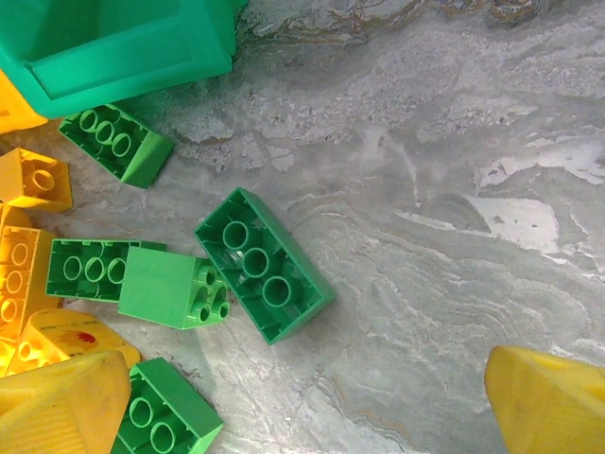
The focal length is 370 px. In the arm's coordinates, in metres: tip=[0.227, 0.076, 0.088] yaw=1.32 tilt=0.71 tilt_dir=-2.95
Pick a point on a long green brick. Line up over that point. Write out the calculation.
Long green brick: pixel (265, 266)
Spot straight below the gripper: (367, 337)
Error right in the image ≈ -0.043 m
Error up in the image ≈ 0.032 m
Image right, in the arm's axes = (cos(yaw), sin(yaw)) = (cos(1.32), sin(1.32)) = (0.248, 0.969)
Image up, in the arm's axes = (-sin(yaw), cos(yaw)) = (-0.969, 0.248)
Move = error right × image right + error up × image up = -0.043 × (0.248, 0.969) + 0.032 × (-0.969, 0.248) = (-0.042, -0.034) m
Goal = tip + move = (0.227, 0.076) + (-0.042, -0.034) = (0.185, 0.042) m
Distance to move = √((-0.042)² + (-0.034)²) = 0.054 m
Lined up before moving (within 0.02 m)? 0.054 ≥ 0.02, so no
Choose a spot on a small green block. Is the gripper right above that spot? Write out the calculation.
Small green block: pixel (174, 288)
Spot straight below the gripper: (367, 337)
Error right in the image ≈ -0.078 m
Error up in the image ≈ 0.022 m
Image right, in the arm's axes = (cos(yaw), sin(yaw)) = (cos(1.32), sin(1.32)) = (0.248, 0.969)
Image up, in the arm's axes = (-sin(yaw), cos(yaw)) = (-0.969, 0.248)
Move = error right × image right + error up × image up = -0.078 × (0.248, 0.969) + 0.022 × (-0.969, 0.248) = (-0.041, -0.070) m
Goal = tip + move = (0.227, 0.076) + (-0.041, -0.070) = (0.186, 0.006) m
Distance to move = √((-0.041)² + (-0.070)²) = 0.081 m
Lined up (within 0.02 m)? 0.081 ≥ 0.02, so no
